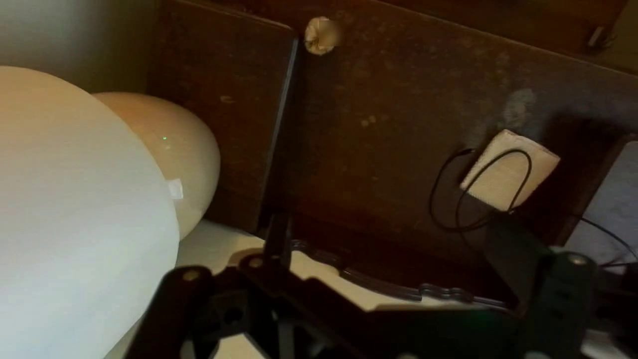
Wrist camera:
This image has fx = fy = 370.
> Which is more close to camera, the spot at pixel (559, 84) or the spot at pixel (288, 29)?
In this photo, of the spot at pixel (559, 84) and the spot at pixel (288, 29), the one closer to the camera is the spot at pixel (288, 29).
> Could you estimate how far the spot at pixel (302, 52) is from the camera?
Looking through the camera, the spot at pixel (302, 52) is about 63.0 cm away.
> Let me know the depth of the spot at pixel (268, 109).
The spot at pixel (268, 109) lies at roughly 61.2 cm from the camera.
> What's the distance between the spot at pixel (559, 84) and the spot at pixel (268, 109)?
Straight-line distance, the spot at pixel (559, 84) to the spot at pixel (268, 109): 52.2 cm.
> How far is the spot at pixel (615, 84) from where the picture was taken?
Looking through the camera, the spot at pixel (615, 84) is about 64.8 cm away.
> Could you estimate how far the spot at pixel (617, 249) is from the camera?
The spot at pixel (617, 249) lies at roughly 62.1 cm from the camera.
